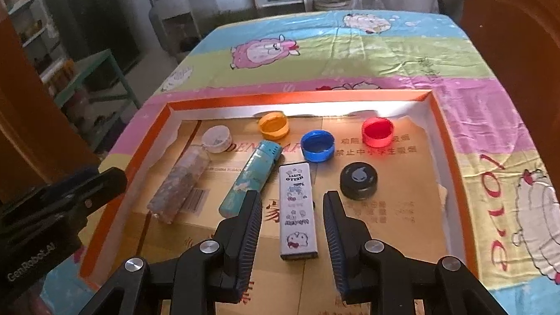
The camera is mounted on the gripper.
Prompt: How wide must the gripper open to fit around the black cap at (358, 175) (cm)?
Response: 2.9cm

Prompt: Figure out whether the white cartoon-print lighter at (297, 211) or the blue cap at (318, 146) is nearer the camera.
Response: the white cartoon-print lighter

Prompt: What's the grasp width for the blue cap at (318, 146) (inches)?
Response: 1.2in

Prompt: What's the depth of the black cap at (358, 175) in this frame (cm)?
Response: 18.8cm

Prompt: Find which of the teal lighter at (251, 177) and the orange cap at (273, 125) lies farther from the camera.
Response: the orange cap

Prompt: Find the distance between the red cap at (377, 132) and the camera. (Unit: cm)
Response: 22.9cm

